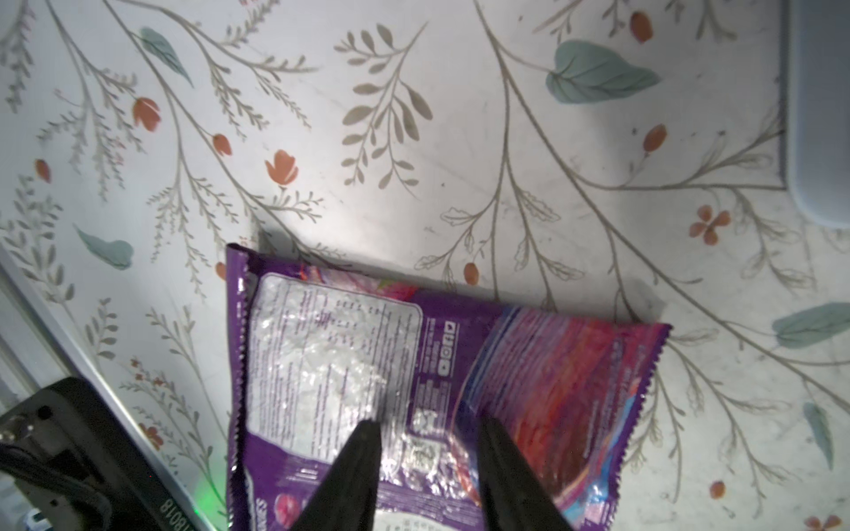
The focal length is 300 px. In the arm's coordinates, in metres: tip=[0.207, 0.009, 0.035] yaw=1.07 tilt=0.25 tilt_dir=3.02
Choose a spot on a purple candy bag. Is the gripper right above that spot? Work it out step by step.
Purple candy bag: at (349, 347)
Where the gripper would land: (426, 418)
Offset right in the picture ~ -0.028 m
Offset up in the picture ~ 0.021 m
Picture right, in the arm's axes = (cos(yaw), sin(yaw)) = (cos(1.07), sin(1.07)) = (0.480, 0.877)
Picture up, in the arm's axes = (-sin(yaw), cos(yaw)) = (-0.877, 0.480)
Move = offset right * picture right + offset up * picture up = -0.028 * (0.480, 0.877) + 0.021 * (-0.877, 0.480) = (-0.032, -0.014) m
Target = tip + move = (0.207, 0.009) + (-0.032, -0.014) = (0.175, -0.005) m
Distance to move = sqrt((-0.032)**2 + (-0.014)**2) = 0.035 m
Lined up (within 0.02 m)? 0.035 >= 0.02, so no
